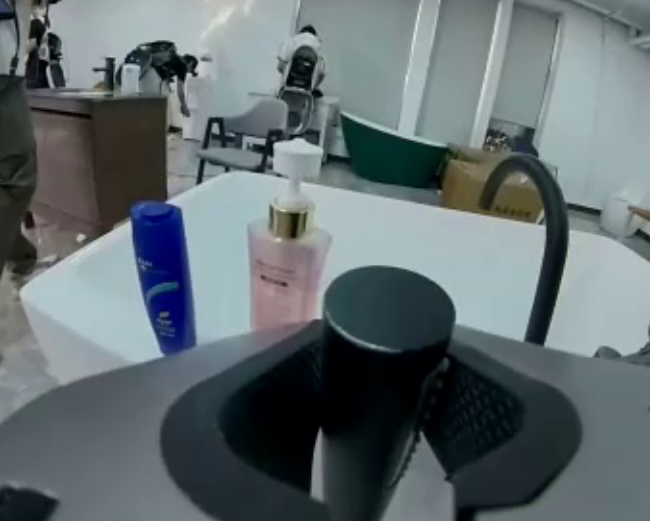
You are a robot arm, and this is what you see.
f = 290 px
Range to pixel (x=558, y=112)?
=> approximately 2.57 m
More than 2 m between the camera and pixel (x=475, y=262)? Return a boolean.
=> false
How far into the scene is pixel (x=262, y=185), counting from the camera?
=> approximately 0.87 m
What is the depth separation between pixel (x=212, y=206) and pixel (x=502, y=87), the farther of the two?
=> approximately 2.03 m
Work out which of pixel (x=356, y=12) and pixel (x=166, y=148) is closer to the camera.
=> pixel (x=166, y=148)
